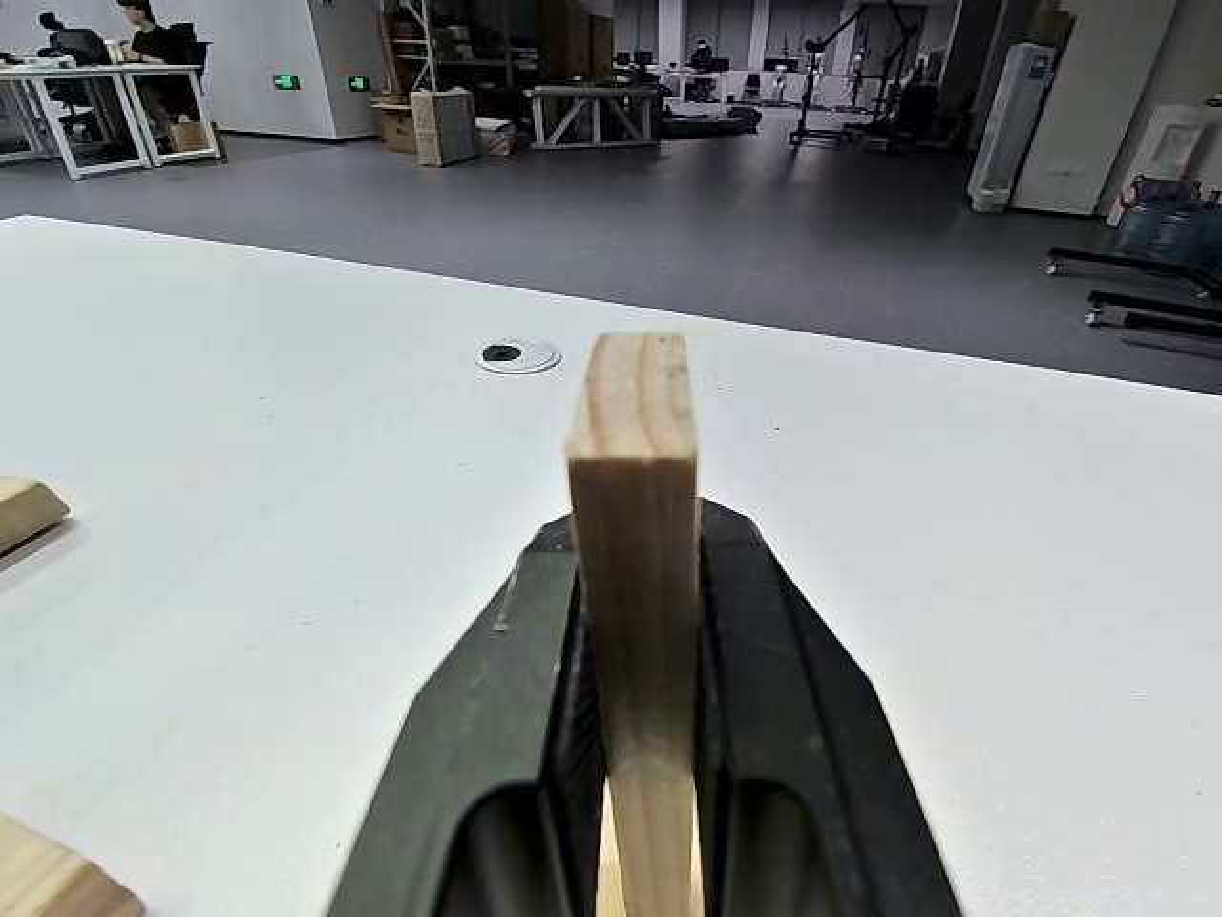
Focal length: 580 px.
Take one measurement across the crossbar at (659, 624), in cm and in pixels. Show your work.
Physical span ≈ 1.2 cm
Opposite edges: (588, 628), (698, 622)
Span in the image = √((698 − 588)² + (628 − 622)²) = 110 px
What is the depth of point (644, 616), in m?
0.064
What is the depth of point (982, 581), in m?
0.228
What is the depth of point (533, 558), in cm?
7.5
